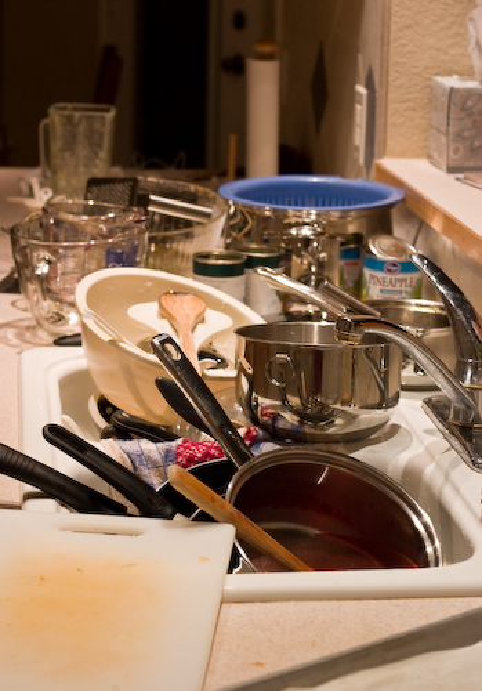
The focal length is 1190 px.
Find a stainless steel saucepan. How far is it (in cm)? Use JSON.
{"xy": [311, 495], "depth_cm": 120.5}
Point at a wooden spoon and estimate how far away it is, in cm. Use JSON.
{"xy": [232, 517], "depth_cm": 107.1}
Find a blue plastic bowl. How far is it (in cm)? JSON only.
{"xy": [311, 192], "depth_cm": 191.0}
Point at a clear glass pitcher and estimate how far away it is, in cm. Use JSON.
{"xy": [76, 145], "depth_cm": 239.1}
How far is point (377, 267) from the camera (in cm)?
158.8
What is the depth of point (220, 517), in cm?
106.9
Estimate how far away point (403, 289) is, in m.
1.584
